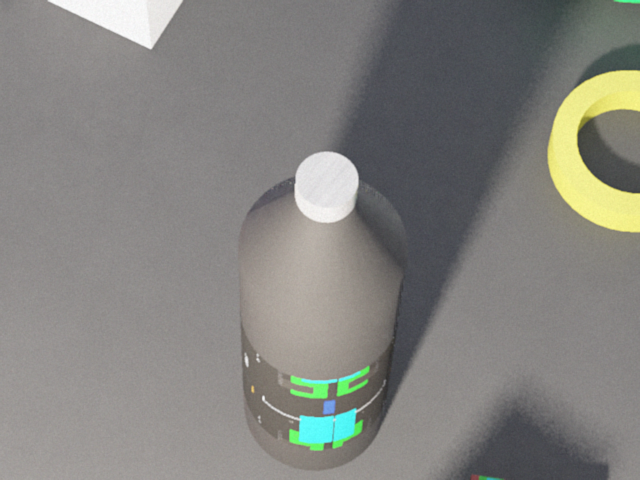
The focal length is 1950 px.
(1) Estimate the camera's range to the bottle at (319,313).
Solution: 0.98 meters.
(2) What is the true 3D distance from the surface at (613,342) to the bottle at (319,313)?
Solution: 0.32 meters.
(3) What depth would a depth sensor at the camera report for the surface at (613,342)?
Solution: 1.24 meters.
